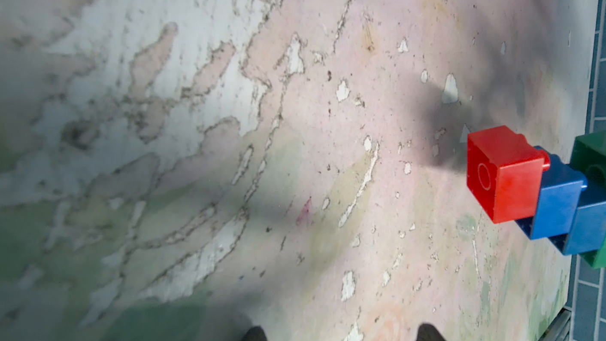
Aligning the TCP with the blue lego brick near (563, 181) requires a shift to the right.
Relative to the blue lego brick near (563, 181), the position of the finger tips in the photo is lower.
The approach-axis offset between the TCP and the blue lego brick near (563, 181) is 0.047 meters.
